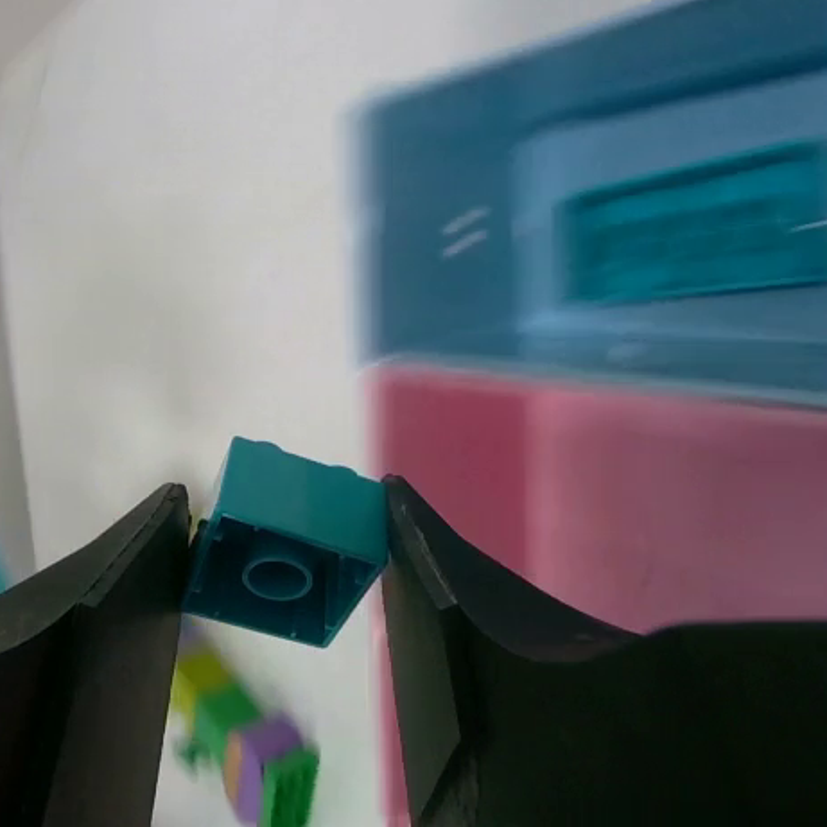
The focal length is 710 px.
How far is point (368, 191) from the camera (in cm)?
20.9
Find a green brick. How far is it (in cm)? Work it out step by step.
Location: (225, 711)
Edge pixels: (202, 739), (242, 691)
Size in pixels = sqrt((242 - 202)^2 + (739 - 691)^2) = 62 px
Real size ≈ 3.7 cm
Depth = focal length * real size / size in pixels = 710 * 3.7 / 62 = 42.4 cm
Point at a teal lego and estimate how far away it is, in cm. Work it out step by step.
Location: (289, 549)
Edge pixels: (205, 520), (378, 575)
Size in pixels = sqrt((378 - 205)^2 + (575 - 520)^2) = 182 px
Real size ≈ 3.2 cm
Depth = focal length * real size / size in pixels = 710 * 3.2 / 182 = 12.5 cm
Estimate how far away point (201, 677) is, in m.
0.467
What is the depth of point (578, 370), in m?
0.229
